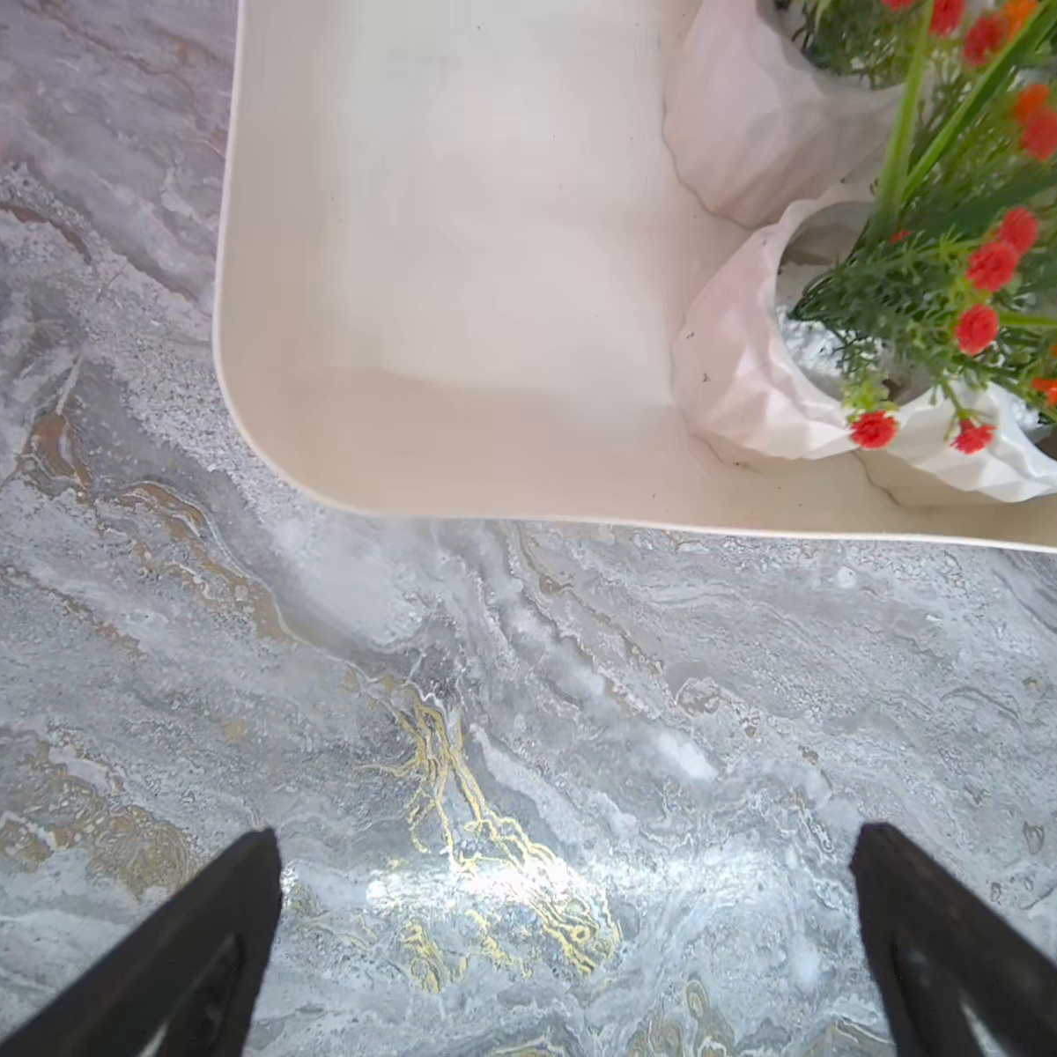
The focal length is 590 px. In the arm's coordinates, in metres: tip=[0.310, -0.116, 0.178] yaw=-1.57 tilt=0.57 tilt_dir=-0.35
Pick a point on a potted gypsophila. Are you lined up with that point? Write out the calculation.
Potted gypsophila: pixel (1049, 291)
Spot straight below the gripper: (487, 670)
Error right in the image ~ 0.128 m
Error up in the image ~ 0.107 m
Image right, in the arm's axes = (cos(yaw), sin(yaw)) = (cos(-1.57), sin(-1.57)) = (0.001, -1.000)
Image up, in the arm's axes = (-sin(yaw), cos(yaw)) = (1.000, 0.001)
Move = error right * image right + error up * image up = 0.128 * (0.001, -1.000) + 0.107 * (1.000, 0.001) = (0.107, -0.128) m
Goal = tip + move = (0.310, -0.116) + (0.107, -0.128) = (0.417, -0.244) m
Length of the move = sqrt(0.107**2 + (-0.128)**2) = 0.167 m
Lined up (within 0.02 m)? 0.167 >= 0.02, so no
